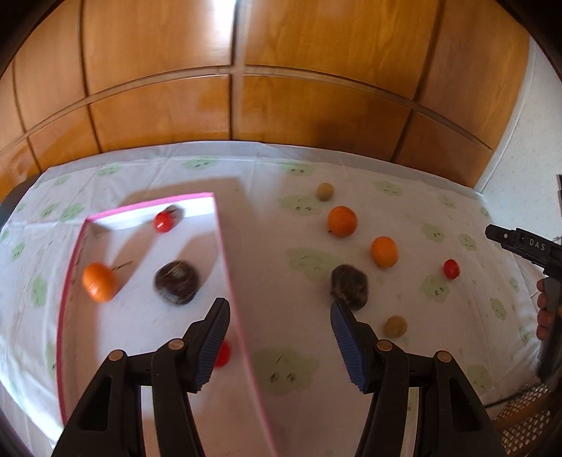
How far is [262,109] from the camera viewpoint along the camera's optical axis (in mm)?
373

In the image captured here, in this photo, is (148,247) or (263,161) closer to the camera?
(148,247)

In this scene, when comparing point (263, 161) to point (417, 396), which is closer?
point (417, 396)

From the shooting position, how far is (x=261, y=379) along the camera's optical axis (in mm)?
157

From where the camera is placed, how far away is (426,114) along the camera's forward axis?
1.133ft

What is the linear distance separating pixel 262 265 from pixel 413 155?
1.587 feet

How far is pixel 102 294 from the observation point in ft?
0.49

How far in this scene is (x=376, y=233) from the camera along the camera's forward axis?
11.18 inches

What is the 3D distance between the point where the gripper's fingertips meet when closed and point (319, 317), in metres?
0.09

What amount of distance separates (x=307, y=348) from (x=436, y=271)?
0.738 ft

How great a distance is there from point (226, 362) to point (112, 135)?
557 millimetres

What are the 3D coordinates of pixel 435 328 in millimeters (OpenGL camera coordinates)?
(190, -102, -199)

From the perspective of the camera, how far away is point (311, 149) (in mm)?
413

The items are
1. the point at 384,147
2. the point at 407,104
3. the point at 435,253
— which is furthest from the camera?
the point at 384,147

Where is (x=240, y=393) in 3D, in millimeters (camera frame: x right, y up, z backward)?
(-32, -120, -144)

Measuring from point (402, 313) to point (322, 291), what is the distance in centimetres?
10.0

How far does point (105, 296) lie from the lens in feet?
0.51

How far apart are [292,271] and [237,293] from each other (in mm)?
64

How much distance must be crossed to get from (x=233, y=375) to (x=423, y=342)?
0.673 ft

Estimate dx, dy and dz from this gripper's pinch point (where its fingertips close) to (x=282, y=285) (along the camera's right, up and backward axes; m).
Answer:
(0.004, -0.007, -0.088)

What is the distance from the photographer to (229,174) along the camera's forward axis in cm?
32.7

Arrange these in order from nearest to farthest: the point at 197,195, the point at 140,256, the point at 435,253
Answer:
the point at 140,256 < the point at 197,195 < the point at 435,253

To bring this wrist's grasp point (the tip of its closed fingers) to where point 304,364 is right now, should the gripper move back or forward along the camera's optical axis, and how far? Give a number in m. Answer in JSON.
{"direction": "forward", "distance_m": 0.040}

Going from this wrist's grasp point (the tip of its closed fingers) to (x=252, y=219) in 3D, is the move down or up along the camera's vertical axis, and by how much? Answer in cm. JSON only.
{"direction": "up", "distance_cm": 6.6}

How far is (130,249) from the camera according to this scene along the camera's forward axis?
21.3 cm

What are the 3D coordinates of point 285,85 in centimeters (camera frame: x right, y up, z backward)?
(1.1, 30.6, -33.2)
